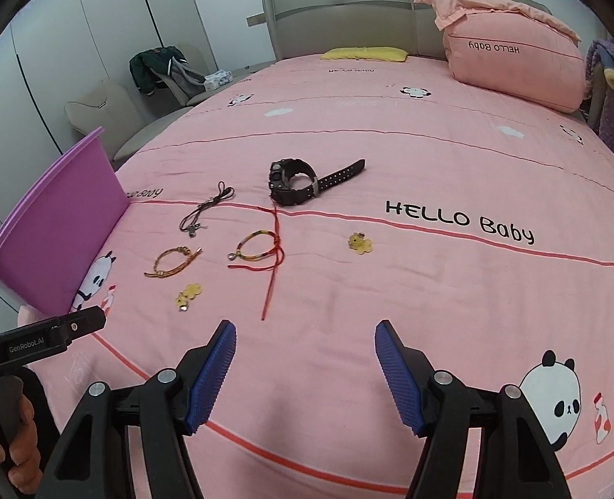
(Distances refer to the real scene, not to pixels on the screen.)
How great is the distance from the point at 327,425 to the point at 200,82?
1707 millimetres

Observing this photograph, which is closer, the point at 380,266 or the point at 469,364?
the point at 469,364

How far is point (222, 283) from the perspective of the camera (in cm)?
25.3

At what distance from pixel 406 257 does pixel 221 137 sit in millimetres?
515

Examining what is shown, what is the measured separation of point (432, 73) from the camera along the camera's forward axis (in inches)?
30.94

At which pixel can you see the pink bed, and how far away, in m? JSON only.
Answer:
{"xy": [429, 274], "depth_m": 0.219}

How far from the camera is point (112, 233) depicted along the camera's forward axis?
38.1 cm

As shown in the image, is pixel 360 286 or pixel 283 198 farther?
pixel 283 198

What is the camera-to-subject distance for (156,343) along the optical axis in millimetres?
215

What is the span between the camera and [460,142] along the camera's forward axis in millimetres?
378

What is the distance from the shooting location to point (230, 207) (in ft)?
1.125

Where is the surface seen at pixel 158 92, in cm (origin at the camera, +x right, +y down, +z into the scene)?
(-101.2, -110.6, 129.7)

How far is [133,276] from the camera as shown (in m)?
0.289

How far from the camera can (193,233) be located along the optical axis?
0.321 meters

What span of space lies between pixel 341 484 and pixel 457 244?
241 millimetres

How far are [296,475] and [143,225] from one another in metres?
0.410

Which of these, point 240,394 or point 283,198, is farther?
point 283,198

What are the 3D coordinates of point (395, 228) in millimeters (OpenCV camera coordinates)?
(96, -23, 264)

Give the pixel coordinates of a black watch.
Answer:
[294, 182]
